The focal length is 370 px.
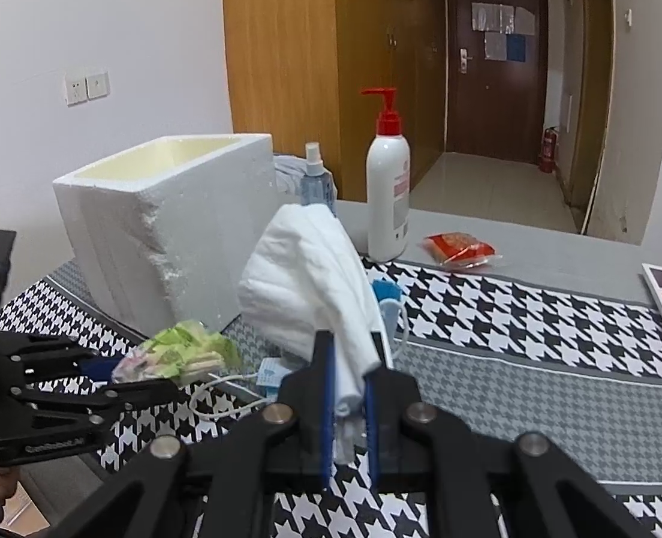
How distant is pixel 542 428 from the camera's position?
0.722 ft

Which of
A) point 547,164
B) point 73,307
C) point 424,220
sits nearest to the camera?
point 73,307

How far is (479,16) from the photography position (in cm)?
277.3

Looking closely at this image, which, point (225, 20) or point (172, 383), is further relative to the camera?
point (225, 20)

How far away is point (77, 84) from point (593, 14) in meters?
2.95

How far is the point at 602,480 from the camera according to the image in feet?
0.56

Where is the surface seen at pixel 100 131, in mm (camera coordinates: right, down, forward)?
(-831, -475, 1056)

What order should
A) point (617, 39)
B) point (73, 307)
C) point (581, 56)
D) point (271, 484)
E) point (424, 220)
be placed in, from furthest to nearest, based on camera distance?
point (581, 56), point (617, 39), point (424, 220), point (73, 307), point (271, 484)

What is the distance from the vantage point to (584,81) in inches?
73.70

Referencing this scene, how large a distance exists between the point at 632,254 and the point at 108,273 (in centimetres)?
65.7

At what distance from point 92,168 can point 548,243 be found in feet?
1.89

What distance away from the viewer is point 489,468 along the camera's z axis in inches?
2.60

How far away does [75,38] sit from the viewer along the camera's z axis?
82.5cm

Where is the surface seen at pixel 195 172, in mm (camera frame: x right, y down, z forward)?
(-108, -75, 270)

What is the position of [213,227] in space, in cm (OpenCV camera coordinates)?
(-10.1, -3.5, 30.4)

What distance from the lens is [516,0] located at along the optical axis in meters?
2.50

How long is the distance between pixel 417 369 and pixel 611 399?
174mm

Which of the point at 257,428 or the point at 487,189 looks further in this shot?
the point at 487,189

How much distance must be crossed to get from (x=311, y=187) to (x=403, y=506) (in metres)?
0.38

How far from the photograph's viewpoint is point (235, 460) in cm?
6.6

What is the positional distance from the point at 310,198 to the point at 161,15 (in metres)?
1.29

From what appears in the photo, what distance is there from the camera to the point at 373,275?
1.350 feet

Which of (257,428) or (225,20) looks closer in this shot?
(257,428)
